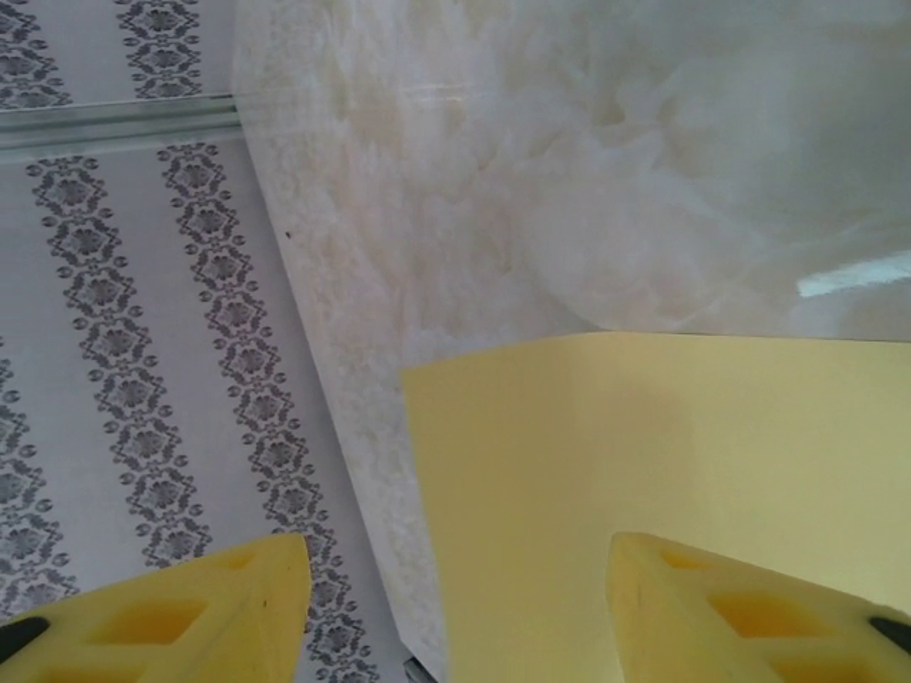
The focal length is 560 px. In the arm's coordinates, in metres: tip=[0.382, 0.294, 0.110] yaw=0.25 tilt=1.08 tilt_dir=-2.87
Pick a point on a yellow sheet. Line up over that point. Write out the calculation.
Yellow sheet: pixel (760, 451)
Spot straight below the gripper: (817, 405)
Gap right in the image ≈ -0.011 m
Gap up in the image ≈ -0.021 m
Image right, in the arm's axes = (cos(yaw), sin(yaw)) = (cos(0.25), sin(0.25)) = (0.969, 0.247)
Image up, in the arm's axes = (-sin(yaw), cos(yaw)) = (-0.247, 0.969)
Move = gap right × image right + gap up × image up = -0.011 × (0.969, 0.247) + (-0.021) × (-0.247, 0.969) = (-0.005, -0.023) m
Target = tip + move = (0.382, 0.294) + (-0.005, -0.023) = (0.377, 0.271) m
Distance to move = √((-0.005)² + (-0.023)²) = 0.024 m
Lined up before moving (within 0.02 m)? 0.024 ≥ 0.02, so no
